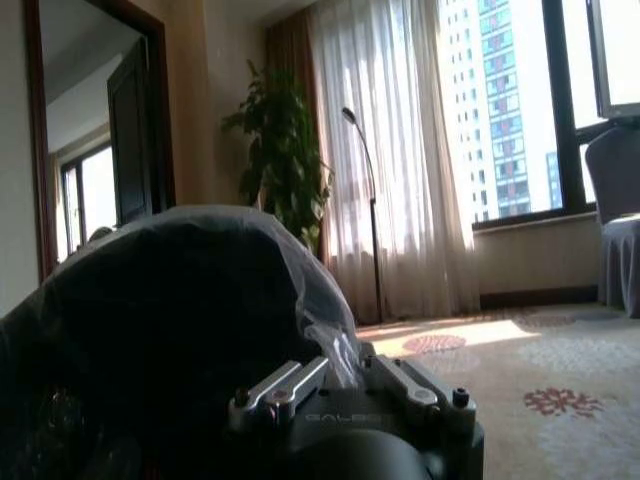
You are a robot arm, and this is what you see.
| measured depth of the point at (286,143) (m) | 2.41 |
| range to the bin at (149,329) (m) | 0.21 |
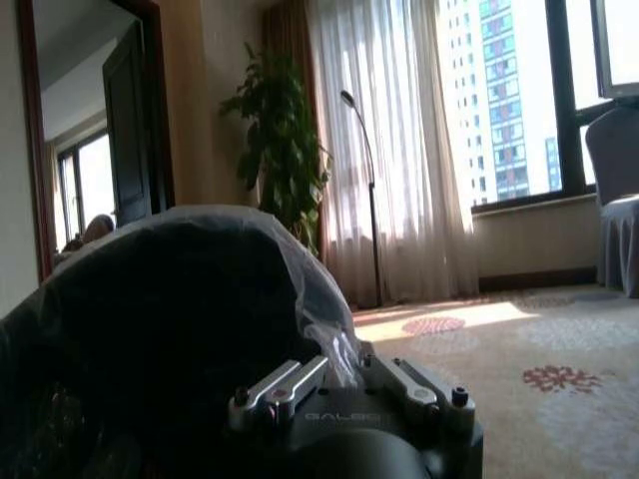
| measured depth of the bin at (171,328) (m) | 0.21 |
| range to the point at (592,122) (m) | 2.23 |
